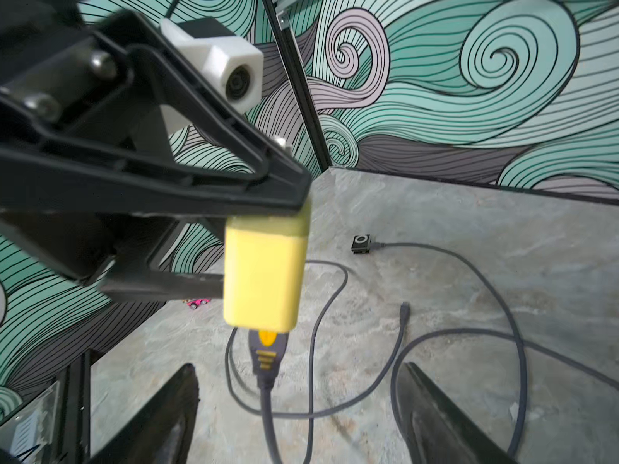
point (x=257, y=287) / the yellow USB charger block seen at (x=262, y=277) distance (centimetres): 0.4
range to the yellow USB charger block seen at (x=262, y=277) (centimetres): 8.6
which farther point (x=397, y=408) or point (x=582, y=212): point (x=582, y=212)
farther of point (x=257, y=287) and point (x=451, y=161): point (x=451, y=161)
